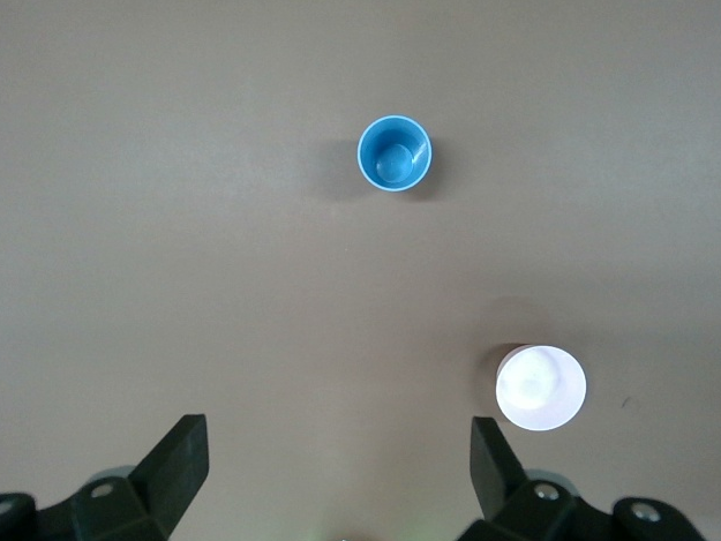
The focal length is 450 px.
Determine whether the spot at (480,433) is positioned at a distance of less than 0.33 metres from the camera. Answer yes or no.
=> yes
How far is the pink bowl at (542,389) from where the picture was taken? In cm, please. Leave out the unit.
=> 62.8
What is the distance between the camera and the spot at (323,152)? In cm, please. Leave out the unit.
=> 60.7
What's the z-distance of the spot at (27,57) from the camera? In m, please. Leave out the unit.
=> 0.612
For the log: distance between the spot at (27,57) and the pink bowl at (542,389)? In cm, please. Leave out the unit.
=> 84.6
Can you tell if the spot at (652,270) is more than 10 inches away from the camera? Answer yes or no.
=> yes
